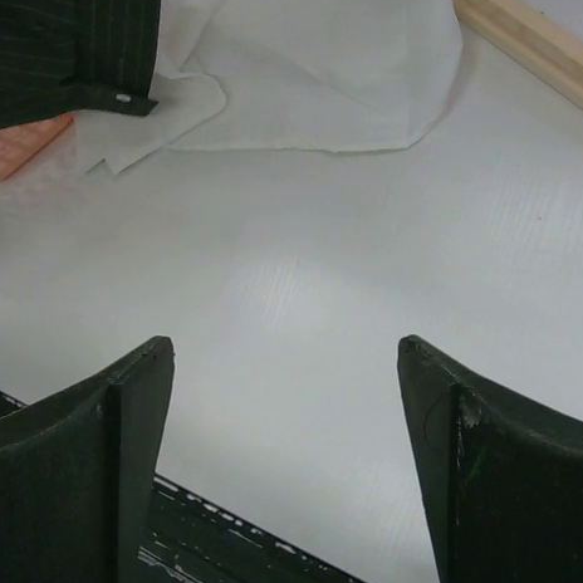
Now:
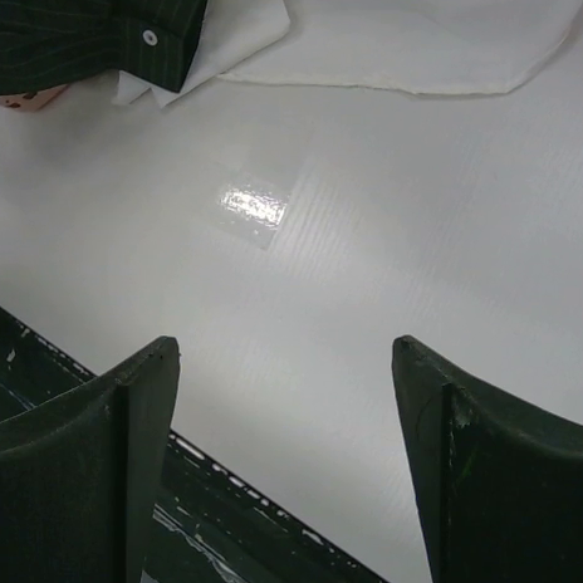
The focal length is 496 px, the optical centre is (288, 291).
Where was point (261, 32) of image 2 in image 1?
[202, 108]
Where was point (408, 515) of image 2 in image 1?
[368, 513]
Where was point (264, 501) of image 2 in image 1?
[238, 522]
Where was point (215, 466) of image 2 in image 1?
[189, 496]
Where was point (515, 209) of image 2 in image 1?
[425, 239]
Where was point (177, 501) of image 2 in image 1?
[155, 536]
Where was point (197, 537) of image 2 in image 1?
[177, 567]
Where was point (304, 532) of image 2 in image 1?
[277, 544]
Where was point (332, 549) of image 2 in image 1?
[304, 556]
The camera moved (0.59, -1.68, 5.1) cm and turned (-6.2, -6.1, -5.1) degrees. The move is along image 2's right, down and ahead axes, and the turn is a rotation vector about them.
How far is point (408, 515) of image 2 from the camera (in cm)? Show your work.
Same point in image 1: (368, 513)
Lens distortion: small
Corrected for the turn = (368, 513) rotated by (6.2, 6.1, 5.1) degrees = (401, 463)
Parallax in y = 463 - 515 = -52 px
Pixels from centre = 463 - 291 = 172 px
Depth = (focal length * move down - pixels from centre * move ahead) / parallax = (496 * (-1.68) - 172 * 5.1) / (-52) = (-833.28 - 877.2) / (-52) = -1710.48 / (-52) = 32.9 cm
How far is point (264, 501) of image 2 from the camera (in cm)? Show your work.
Same point in image 1: (238, 522)
Lens distortion: small
Corrected for the turn = (238, 522) rotated by (6.2, 6.1, 5.1) degrees = (275, 456)
Parallax in y = 456 - 501 = -45 px
Pixels from centre = 456 - 291 = 165 px
Depth = (focal length * move down - pixels from centre * move ahead) / parallax = (496 * (-1.68) - 165 * 5.1) / (-45) = (-833.28 - 841.5) / (-45) = -1674.78 / (-45) = 37.2 cm
